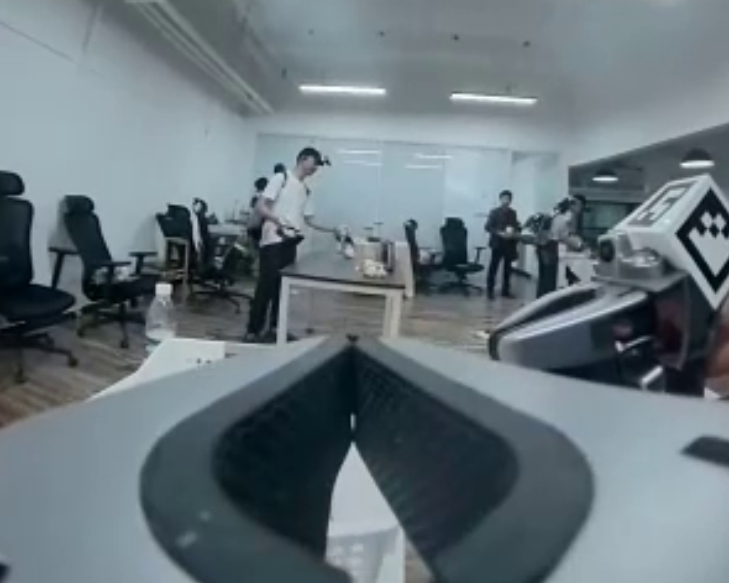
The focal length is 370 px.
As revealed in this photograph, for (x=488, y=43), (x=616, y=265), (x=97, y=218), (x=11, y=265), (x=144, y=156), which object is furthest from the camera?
(x=488, y=43)

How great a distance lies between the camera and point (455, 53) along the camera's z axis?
469.2 centimetres

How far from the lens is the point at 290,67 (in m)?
5.122

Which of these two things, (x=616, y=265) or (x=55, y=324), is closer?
(x=616, y=265)

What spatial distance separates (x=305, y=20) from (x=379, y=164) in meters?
2.370

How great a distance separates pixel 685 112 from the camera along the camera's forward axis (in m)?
3.025

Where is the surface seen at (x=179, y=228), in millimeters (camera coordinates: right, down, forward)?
(-2036, -603, 3826)

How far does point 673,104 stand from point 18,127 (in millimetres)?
6127

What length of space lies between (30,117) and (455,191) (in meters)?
5.211

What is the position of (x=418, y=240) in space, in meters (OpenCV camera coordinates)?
(0.822, -0.738, 5.623)

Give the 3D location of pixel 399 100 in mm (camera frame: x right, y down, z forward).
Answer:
(572, -2884, 5177)

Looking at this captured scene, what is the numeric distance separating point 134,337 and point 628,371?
324.0 cm

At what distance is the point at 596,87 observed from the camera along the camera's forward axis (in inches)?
175.55

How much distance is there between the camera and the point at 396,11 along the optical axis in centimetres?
358.7

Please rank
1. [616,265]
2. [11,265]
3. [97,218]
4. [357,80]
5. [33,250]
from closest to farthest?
[616,265]
[11,265]
[33,250]
[97,218]
[357,80]

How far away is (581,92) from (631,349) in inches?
250.97

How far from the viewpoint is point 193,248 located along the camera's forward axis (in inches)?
152.52

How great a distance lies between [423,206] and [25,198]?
4848 millimetres

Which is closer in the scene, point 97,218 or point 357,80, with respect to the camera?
point 97,218

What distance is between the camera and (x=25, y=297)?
6.051 feet

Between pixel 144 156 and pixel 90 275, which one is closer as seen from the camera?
pixel 90 275

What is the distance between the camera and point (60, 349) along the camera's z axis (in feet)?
6.885

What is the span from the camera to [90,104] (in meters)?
2.402
